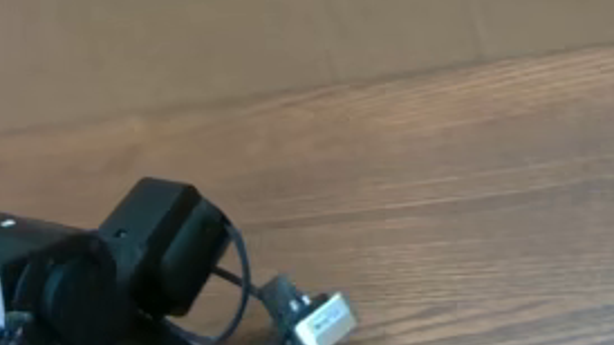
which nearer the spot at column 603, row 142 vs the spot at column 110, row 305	The spot at column 110, row 305
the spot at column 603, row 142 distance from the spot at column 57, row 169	563 mm
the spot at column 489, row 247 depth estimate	555 mm
